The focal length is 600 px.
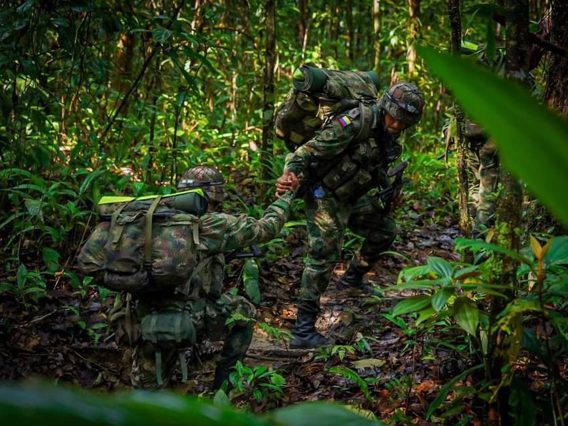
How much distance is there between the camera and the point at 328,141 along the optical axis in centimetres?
502

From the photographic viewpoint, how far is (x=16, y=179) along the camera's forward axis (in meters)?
6.43

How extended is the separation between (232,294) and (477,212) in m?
2.92

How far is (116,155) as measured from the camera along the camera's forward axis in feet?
22.5

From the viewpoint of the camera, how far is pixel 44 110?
6.67 m

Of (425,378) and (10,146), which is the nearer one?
(425,378)

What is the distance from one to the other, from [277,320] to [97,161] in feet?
8.81

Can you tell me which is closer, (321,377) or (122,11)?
(321,377)

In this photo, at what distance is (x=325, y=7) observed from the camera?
1153cm

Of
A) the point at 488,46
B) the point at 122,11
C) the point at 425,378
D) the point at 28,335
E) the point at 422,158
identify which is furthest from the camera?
the point at 422,158

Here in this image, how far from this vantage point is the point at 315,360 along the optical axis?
4.83m

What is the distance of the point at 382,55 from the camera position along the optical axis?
488 inches

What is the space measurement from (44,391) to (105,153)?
273 inches

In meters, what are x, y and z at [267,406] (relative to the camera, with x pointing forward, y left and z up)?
(4.05, 0.11, -1.31)

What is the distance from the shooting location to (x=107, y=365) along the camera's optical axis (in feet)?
16.4

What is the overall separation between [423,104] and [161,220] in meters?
2.56

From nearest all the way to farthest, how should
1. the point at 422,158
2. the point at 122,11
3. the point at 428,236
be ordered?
1. the point at 122,11
2. the point at 428,236
3. the point at 422,158

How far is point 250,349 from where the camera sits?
523cm

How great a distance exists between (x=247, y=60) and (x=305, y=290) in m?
5.93

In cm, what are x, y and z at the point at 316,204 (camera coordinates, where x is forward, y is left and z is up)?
(546, -30, 8)

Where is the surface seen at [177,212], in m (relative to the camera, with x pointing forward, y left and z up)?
(3.88, 0.69, 0.00)

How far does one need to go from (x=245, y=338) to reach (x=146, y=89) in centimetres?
433

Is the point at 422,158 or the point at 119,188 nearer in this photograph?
the point at 119,188
